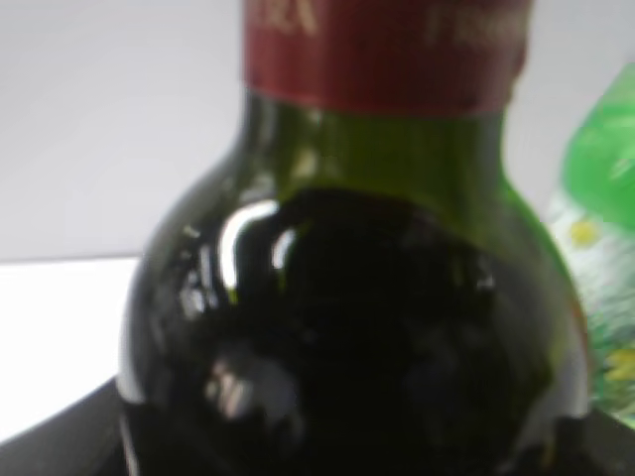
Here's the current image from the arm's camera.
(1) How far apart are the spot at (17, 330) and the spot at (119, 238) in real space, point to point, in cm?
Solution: 10.0 centimetres
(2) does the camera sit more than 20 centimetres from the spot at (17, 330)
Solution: Yes
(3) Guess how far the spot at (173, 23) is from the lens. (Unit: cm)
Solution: 32.9 centimetres
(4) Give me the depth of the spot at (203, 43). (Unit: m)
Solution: 0.336 metres
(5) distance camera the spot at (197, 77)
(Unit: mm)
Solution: 344 millimetres
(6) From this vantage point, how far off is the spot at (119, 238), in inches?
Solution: 14.8 inches
